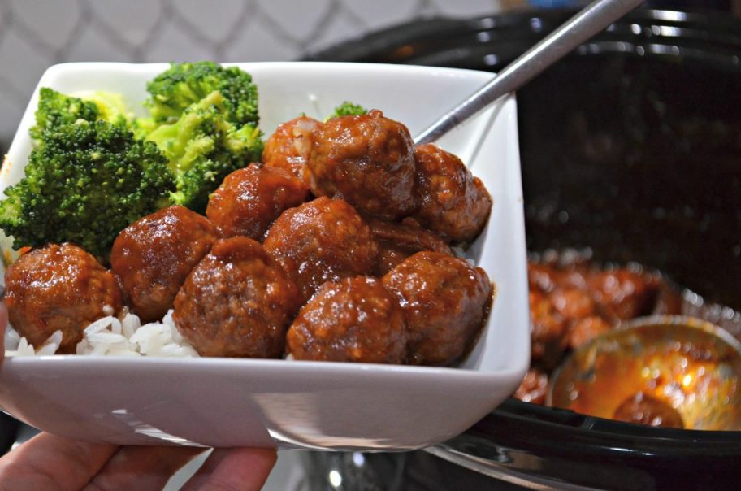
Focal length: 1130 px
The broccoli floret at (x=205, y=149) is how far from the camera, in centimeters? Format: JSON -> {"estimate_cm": 32.4}
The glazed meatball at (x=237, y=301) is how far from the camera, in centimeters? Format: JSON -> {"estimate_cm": 27.9}
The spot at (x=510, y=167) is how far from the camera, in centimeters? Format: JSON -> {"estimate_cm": 32.0}
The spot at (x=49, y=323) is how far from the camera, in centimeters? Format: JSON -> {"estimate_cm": 28.6}
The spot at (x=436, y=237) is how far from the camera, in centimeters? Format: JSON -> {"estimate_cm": 31.3}
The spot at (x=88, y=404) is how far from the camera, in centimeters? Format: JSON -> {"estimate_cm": 27.4}
